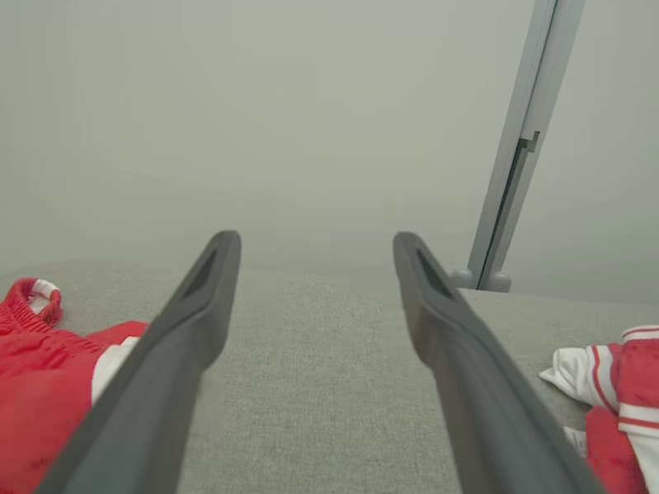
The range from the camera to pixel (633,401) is 241 millimeters.
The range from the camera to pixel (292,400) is 286 millimeters.
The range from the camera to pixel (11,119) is 667 millimeters.
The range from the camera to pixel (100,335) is 313 millimeters.
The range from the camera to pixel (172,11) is 579 millimeters.
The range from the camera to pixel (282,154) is 668 millimeters.
